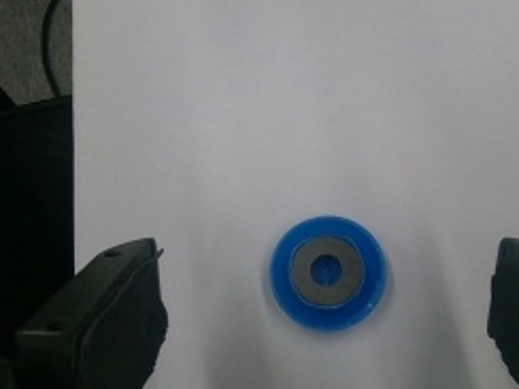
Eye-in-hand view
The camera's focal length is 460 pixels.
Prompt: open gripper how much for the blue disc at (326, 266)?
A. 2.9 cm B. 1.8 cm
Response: A. 2.9 cm

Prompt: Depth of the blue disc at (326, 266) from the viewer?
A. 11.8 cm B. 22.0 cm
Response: A. 11.8 cm

